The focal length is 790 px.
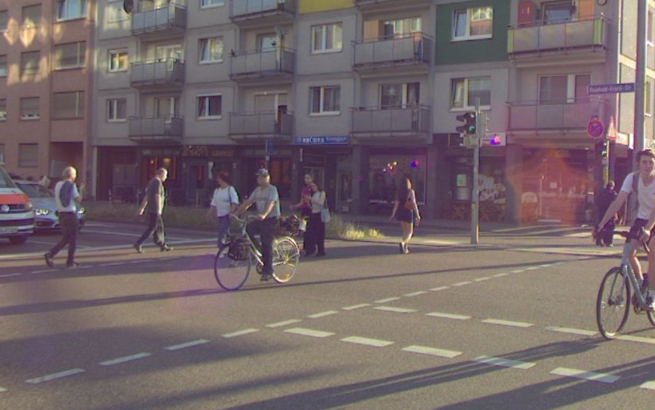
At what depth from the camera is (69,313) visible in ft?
29.3

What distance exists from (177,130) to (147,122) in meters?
1.95

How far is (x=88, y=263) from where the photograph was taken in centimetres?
1397

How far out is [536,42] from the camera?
2982 centimetres

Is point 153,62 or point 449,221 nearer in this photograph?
point 449,221

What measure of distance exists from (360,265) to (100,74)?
118 ft

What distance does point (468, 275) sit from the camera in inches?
493

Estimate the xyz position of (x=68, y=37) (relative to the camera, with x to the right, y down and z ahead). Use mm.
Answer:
(-15622, -9753, 47541)

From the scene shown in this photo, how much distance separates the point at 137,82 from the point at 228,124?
21.9ft

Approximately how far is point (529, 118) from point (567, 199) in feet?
27.3

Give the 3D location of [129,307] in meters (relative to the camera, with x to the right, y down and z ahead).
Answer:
(-2.31, 1.15, 9.26)

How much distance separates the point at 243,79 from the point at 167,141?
6.14 metres

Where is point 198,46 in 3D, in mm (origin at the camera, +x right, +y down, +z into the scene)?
(-6772, -8054, 41521)

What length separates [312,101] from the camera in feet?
122

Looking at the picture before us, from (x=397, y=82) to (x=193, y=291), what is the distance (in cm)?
2921

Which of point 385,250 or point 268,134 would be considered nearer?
point 385,250

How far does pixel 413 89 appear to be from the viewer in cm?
3480

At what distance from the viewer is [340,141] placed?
121ft

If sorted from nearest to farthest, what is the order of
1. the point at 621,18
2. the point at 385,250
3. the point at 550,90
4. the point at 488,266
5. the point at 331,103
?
the point at 488,266 < the point at 385,250 < the point at 621,18 < the point at 550,90 < the point at 331,103

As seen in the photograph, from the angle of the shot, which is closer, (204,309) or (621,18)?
(204,309)

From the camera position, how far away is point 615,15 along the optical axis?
94.7 feet

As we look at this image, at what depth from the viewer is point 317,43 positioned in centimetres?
3730

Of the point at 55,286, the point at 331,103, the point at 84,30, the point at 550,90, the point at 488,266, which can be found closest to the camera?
the point at 55,286
